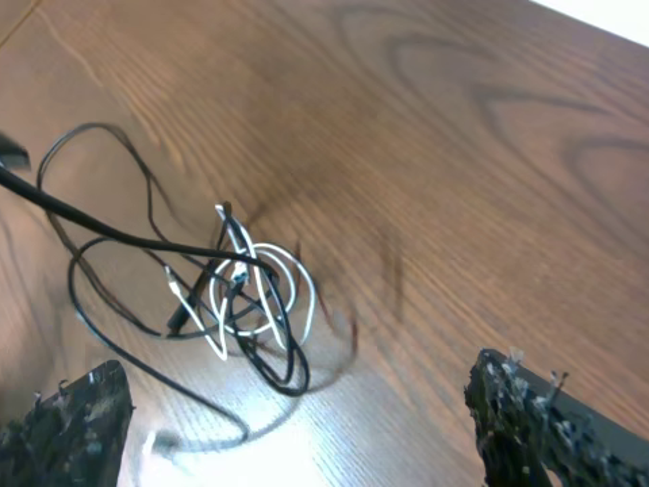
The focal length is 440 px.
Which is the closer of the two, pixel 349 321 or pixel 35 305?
pixel 349 321

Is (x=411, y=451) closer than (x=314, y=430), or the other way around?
(x=411, y=451)

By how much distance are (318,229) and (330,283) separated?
0.180ft

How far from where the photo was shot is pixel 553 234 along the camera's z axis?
1.191ft

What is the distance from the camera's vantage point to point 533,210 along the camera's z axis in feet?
1.22

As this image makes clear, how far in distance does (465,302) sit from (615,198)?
0.14 metres

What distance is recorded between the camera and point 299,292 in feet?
1.35

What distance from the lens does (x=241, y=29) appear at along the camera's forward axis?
535mm

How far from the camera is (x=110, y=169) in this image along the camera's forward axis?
0.54 metres

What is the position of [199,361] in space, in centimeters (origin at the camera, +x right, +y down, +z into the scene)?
(-12.3, 11.6, 42.2)

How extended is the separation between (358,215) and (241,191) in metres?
0.13

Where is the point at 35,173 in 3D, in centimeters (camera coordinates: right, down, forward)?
(-40.5, -9.8, 57.9)

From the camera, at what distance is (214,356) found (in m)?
0.42

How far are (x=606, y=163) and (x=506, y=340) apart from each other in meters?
0.16

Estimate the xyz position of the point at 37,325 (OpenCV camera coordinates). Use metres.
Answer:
(-0.347, 0.099, 0.500)

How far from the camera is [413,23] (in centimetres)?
46.0

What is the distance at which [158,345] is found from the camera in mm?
441

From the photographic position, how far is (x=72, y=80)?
24.16 inches

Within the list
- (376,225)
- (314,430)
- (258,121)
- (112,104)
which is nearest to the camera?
(314,430)

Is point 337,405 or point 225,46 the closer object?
point 337,405

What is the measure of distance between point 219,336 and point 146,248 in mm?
140

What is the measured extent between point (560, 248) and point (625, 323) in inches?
2.67

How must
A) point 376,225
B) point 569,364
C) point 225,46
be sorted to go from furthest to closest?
1. point 225,46
2. point 376,225
3. point 569,364
